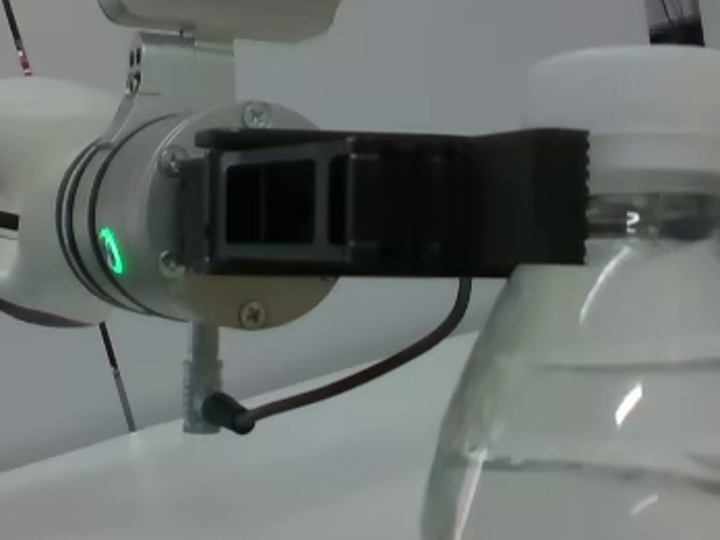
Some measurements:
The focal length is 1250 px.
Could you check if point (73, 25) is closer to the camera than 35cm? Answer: no
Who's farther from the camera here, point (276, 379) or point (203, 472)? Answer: point (276, 379)
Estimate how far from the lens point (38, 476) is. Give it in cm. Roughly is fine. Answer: 75
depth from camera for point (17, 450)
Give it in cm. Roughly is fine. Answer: 78
